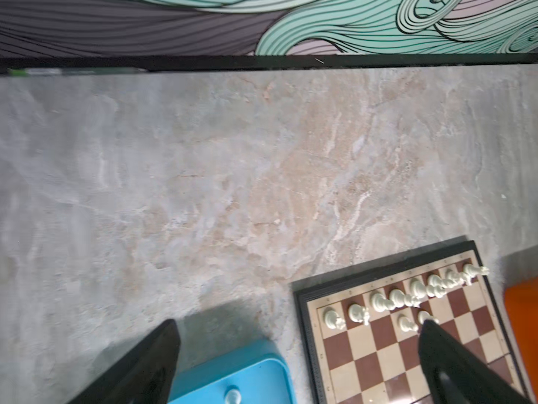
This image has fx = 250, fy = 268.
<question>In an image editor, if I drag the white pawn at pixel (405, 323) horizontally until it overlaps the gripper, which direction, right or left, do I drag?</question>
<answer>left</answer>
<question>Pulling the white pawn to centre it in the picture: is the leading edge its left or right side?</question>
<answer>left</answer>
